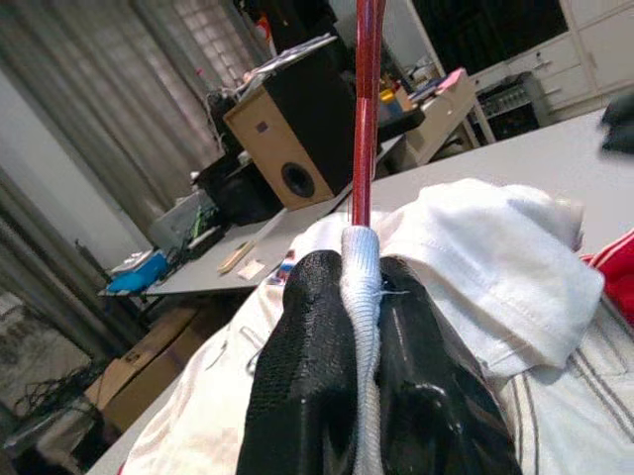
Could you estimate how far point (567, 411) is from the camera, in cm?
18.0
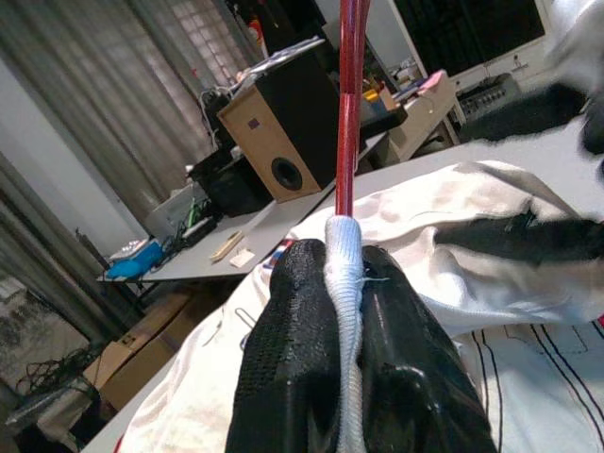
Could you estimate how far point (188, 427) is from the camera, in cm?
27.0
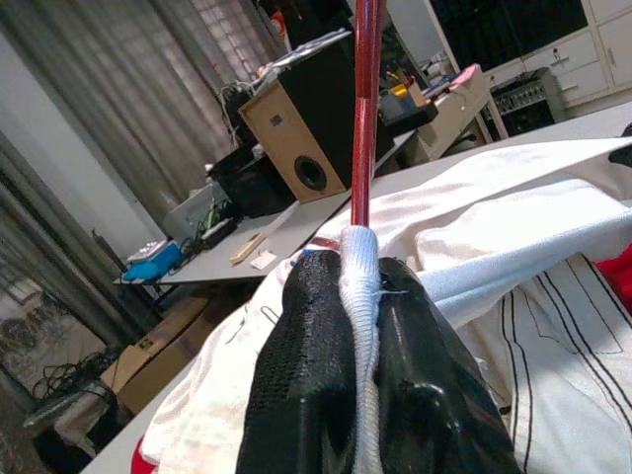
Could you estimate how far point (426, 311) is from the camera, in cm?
6.8
